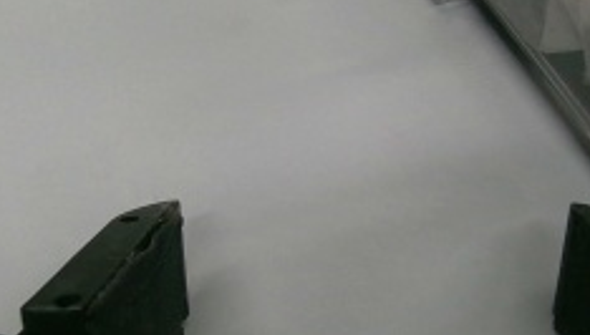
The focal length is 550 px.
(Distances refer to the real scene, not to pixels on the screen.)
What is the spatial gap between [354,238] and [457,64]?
0.233 ft

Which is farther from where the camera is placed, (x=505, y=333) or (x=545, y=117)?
(x=545, y=117)

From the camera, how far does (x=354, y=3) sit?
195 mm

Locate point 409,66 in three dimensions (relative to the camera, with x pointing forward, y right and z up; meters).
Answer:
(0.180, 0.038, 0.033)

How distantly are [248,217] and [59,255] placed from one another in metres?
0.052

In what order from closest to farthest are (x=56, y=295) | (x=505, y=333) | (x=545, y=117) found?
1. (x=56, y=295)
2. (x=505, y=333)
3. (x=545, y=117)

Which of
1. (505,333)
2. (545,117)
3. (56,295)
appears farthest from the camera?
(545,117)

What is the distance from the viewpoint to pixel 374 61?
0.181 m

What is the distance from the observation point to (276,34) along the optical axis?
18.9cm

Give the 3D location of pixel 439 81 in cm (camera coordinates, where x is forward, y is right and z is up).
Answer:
(17.6, 4.7, 2.7)

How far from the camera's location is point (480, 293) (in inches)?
5.52

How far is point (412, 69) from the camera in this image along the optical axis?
0.587 ft

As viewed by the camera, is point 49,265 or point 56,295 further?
point 49,265

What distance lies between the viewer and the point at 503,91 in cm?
17.3

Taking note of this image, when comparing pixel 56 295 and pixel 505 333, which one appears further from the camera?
pixel 505 333

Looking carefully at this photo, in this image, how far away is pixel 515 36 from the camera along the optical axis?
17.9 cm

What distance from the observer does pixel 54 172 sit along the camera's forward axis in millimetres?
165

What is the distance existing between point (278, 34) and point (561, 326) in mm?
127

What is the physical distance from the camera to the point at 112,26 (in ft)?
0.636

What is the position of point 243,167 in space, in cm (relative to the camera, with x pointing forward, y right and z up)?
(16.3, -1.5, 0.0)

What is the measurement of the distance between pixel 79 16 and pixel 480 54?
138 millimetres

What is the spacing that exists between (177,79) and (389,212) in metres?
0.081

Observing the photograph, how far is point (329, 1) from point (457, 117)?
6.3cm
